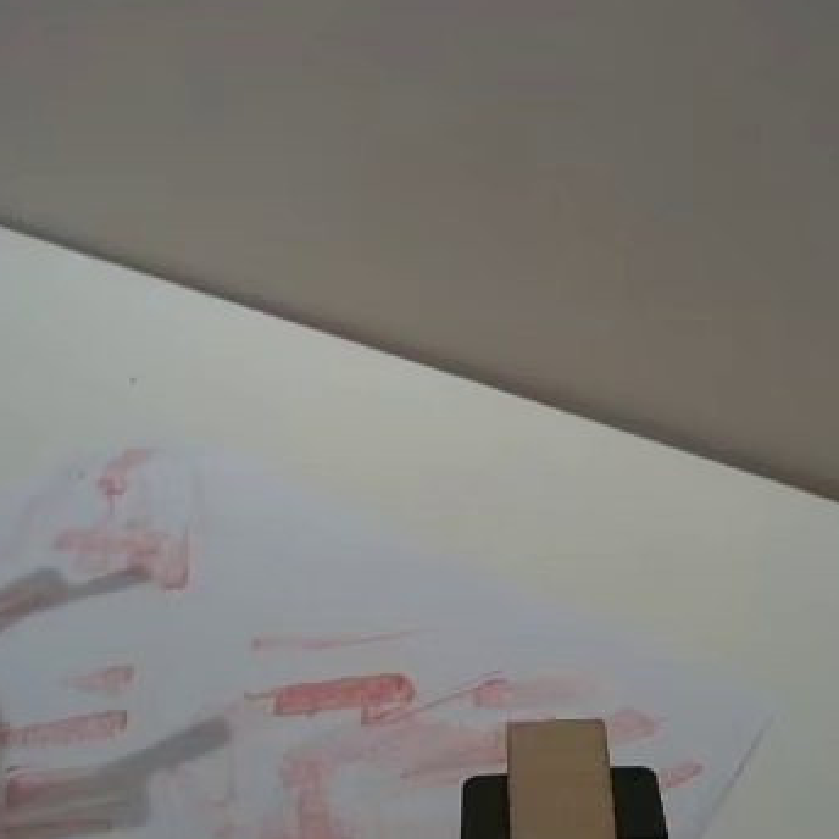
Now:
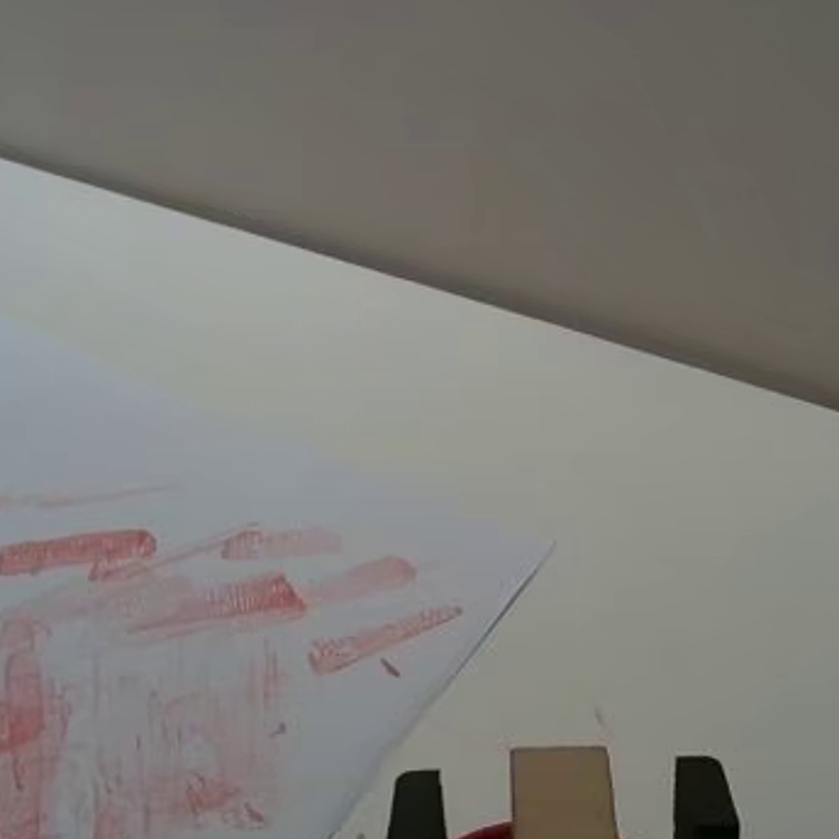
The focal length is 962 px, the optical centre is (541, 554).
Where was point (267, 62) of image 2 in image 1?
[487, 229]
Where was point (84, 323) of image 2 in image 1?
[323, 467]
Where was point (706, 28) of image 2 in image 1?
out of view
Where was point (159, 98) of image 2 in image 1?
[382, 256]
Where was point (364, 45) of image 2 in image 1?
[581, 218]
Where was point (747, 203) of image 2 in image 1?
out of view
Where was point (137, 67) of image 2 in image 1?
[365, 229]
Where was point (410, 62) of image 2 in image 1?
[624, 234]
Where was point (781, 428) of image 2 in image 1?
out of view
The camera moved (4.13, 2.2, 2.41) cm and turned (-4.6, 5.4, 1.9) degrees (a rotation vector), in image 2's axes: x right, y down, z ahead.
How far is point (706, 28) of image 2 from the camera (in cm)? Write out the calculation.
Same point in image 1: out of view, so can't triangulate
Depth ≈ 30.8 cm
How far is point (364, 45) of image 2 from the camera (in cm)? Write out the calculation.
Same point in image 1: (581, 218)
Lens distortion: small
Corrected for the turn = (581, 218) rotated by (4.6, -5.4, -1.9) degrees = (477, 129)
Disparity in x = 477 - 364 = 113 px
Pixels from centre = 477 - 541 = -64 px
Depth = (focal length * move right - pixels from centre * move ahead) / disparity = (962 * 4.13 - (-64) * 2.41) / 113 = (3973.06 - (-154.24)) / 113 = 4127.3 / 113 = 36.5 cm
